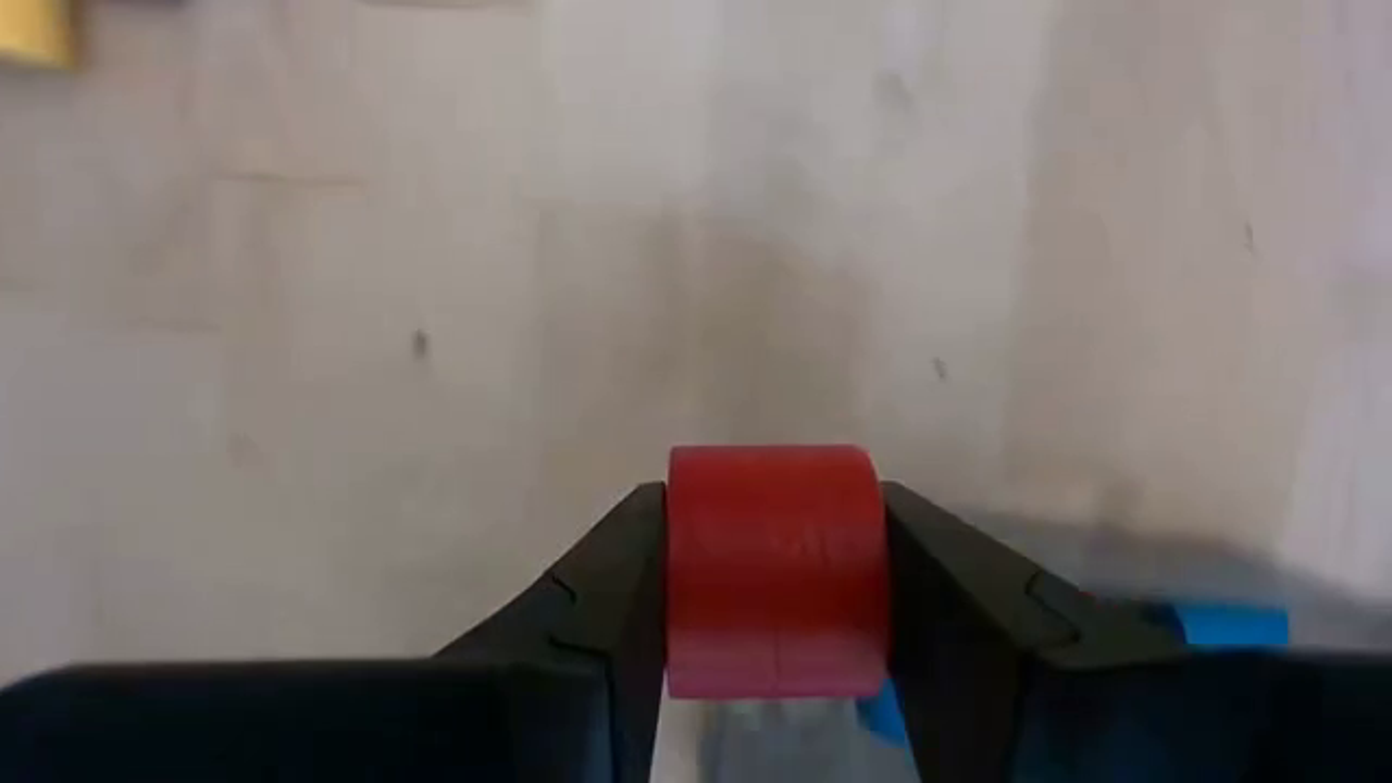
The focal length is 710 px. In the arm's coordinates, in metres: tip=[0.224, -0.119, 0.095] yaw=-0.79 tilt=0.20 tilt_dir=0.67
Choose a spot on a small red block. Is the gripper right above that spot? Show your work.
Small red block: pixel (777, 570)
Spot straight below the gripper: (769, 517)
Offset right in the image ≈ -0.001 m
Offset up in the image ≈ -0.001 m
Image right, in the arm's axes = (cos(yaw), sin(yaw)) = (cos(-0.79), sin(-0.79)) = (0.704, -0.710)
Image up, in the arm's axes = (-sin(yaw), cos(yaw)) = (0.710, 0.704)
Move = offset right × image right + offset up × image up = -0.001 × (0.704, -0.710) + (-0.001) × (0.710, 0.704) = (-0.001, 0.000) m
New position = tip + move = (0.224, -0.119) + (-0.001, 0.000) = (0.223, -0.119) m
Distance to move = √((-0.001)² + 0.000²) = 0.001 m
Lined up (within 0.02 m)? 0.001 < 0.02, so yes
